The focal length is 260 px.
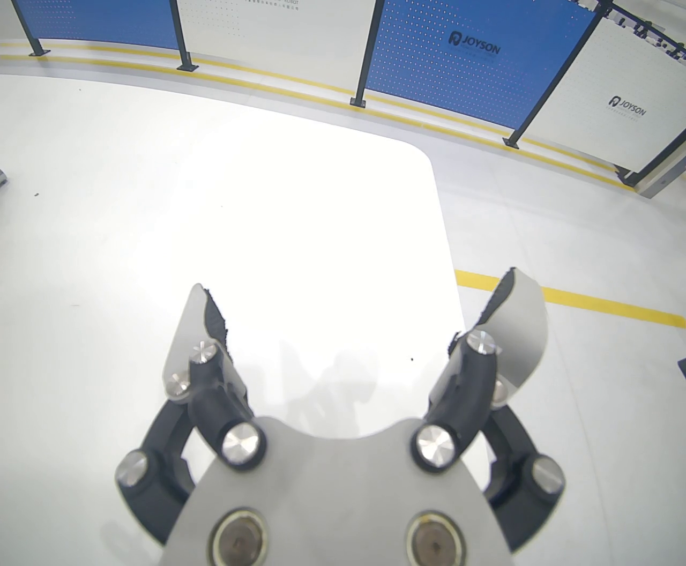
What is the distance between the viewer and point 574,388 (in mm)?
1007

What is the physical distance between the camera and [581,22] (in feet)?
4.492

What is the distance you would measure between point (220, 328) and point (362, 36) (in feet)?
7.504

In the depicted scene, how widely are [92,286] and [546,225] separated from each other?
2021 millimetres

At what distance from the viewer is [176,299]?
0.210 metres

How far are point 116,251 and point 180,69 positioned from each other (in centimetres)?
269.5

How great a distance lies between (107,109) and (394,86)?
2135mm

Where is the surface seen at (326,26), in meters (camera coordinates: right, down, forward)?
(-0.109, -1.669, 1.656)

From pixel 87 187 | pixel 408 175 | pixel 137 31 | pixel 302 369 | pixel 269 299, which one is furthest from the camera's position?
pixel 137 31

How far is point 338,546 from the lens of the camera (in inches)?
1.70

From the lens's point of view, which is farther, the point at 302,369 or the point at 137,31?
the point at 137,31

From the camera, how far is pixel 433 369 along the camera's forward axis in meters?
0.217

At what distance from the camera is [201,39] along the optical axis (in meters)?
1.817

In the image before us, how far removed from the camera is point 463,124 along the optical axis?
6.986ft

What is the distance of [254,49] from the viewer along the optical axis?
1.830 metres

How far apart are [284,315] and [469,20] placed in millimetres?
2271

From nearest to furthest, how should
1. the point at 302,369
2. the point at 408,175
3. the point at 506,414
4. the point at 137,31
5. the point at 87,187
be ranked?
the point at 506,414 < the point at 302,369 < the point at 87,187 < the point at 408,175 < the point at 137,31

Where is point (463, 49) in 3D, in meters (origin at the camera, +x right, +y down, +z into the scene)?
(0.821, -1.521, 1.658)

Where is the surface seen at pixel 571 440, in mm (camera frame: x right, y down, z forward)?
(852, 627, 888)

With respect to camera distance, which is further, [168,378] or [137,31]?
[137,31]

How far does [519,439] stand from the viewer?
71mm

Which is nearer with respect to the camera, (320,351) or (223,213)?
(320,351)

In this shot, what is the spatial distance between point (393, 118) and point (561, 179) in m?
1.388
